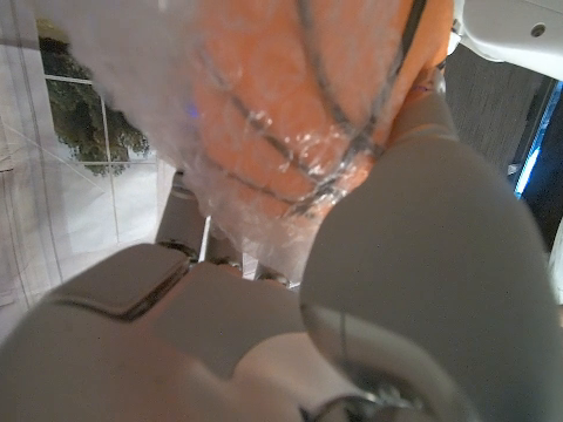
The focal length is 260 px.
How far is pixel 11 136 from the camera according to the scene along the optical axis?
1.407 ft

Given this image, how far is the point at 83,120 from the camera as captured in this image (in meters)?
0.471

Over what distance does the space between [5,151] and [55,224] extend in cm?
12.6

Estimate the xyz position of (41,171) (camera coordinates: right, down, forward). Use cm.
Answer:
(-41.2, -6.2, 45.3)

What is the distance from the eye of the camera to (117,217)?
20.70 inches

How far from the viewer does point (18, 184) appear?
1.448ft

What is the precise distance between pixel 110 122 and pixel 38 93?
102mm

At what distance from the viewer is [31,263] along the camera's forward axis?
459mm

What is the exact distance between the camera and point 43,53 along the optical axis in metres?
0.428

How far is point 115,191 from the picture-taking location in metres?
0.508

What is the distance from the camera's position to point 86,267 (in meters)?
0.518

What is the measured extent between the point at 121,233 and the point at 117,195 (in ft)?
0.260

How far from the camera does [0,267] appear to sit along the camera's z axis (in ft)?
1.442

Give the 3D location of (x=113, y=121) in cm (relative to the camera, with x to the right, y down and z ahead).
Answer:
(-31.3, -15.3, 49.2)

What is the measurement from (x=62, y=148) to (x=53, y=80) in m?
0.101

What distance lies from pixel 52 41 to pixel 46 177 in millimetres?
204

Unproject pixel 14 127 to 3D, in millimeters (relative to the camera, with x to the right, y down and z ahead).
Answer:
(-431, -124, 429)
